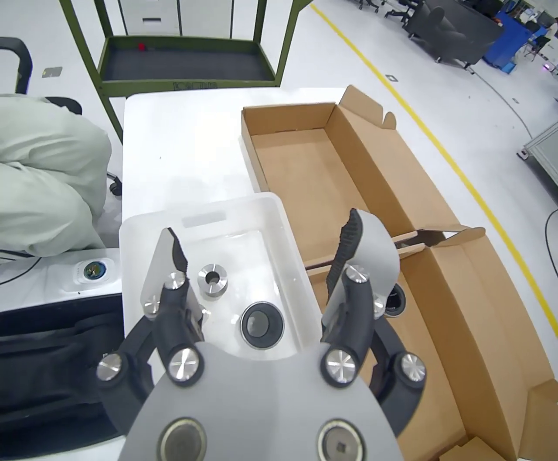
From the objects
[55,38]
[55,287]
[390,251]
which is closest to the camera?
[390,251]

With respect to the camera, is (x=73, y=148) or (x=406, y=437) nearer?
(x=406, y=437)

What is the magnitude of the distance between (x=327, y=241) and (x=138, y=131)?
438mm

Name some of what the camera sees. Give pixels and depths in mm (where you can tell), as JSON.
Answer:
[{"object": "clear plastic tray", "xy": [144, 227]}, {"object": "green metal cart", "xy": [183, 64], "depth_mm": 845}]

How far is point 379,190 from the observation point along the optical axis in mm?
384

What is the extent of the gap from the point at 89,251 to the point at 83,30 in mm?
2250

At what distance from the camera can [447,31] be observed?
2.33 meters

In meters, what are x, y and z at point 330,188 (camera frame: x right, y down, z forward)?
(0.122, -0.071, 0.426)

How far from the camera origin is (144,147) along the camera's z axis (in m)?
0.41

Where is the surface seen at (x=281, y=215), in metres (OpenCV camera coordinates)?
(0.014, -0.009, 0.275)

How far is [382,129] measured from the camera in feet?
1.81

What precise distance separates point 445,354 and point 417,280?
0.386ft

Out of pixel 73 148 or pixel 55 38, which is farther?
pixel 55 38

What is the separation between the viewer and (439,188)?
137.2 centimetres

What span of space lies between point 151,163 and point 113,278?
13.01 inches

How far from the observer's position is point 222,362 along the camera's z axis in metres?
0.06

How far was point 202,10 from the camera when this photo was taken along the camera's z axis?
1431mm

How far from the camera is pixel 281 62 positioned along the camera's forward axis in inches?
30.19
